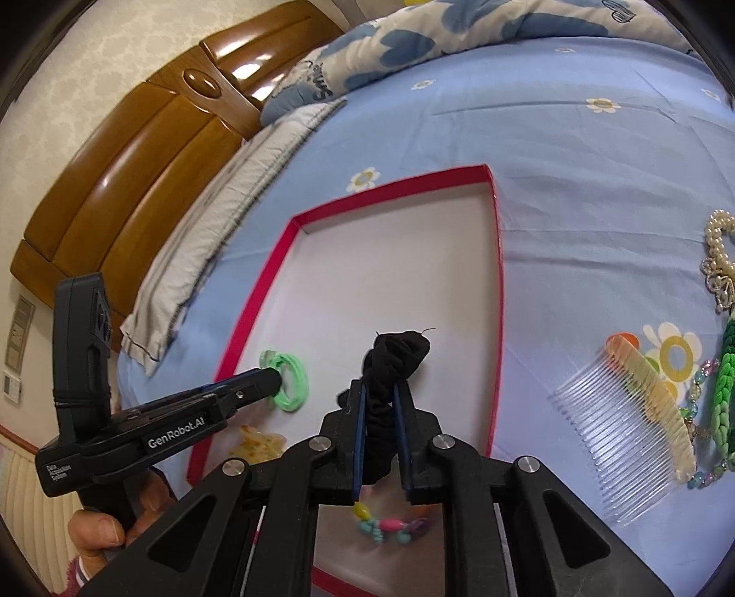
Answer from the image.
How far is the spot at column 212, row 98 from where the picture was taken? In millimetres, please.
Approximately 643 mm.
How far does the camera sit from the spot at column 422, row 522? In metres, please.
It's about 0.107 m away.
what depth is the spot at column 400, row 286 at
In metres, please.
The depth is 0.198 m.
